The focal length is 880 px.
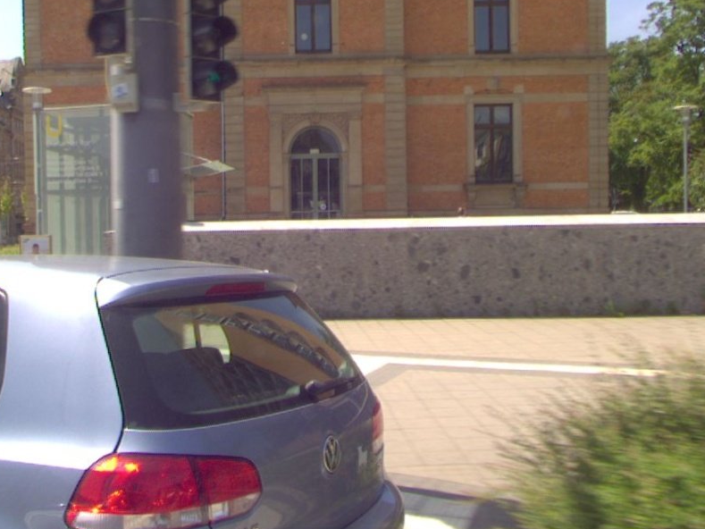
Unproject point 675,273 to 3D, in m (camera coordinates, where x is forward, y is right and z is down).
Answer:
(12.82, 4.39, 0.12)

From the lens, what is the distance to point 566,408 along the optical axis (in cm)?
723

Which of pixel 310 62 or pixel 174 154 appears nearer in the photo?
pixel 174 154

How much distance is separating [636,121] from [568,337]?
5829cm

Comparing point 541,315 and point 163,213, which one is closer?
point 163,213

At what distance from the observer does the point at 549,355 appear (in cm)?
967

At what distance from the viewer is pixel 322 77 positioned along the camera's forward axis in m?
29.3

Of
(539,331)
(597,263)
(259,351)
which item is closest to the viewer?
(259,351)

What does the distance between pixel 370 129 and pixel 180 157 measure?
24.2 m

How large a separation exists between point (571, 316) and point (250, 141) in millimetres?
18155

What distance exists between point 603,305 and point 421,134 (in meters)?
18.3

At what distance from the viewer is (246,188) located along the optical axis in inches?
1149

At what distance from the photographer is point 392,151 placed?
97.2 feet

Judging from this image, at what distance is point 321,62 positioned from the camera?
29.1 m

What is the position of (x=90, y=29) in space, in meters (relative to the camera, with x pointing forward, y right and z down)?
(5.23, -1.62, -1.40)

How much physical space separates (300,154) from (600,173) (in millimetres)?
11337

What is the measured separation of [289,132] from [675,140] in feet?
127

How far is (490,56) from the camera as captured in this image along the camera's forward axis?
30633 mm

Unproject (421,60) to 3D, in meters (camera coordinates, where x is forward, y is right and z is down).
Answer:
(30.41, 2.27, -6.72)

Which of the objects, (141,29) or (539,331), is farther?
(539,331)

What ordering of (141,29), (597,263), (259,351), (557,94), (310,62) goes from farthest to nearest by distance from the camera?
(557,94)
(310,62)
(597,263)
(141,29)
(259,351)

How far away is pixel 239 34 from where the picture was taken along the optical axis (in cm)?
550

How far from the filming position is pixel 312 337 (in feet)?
10.9
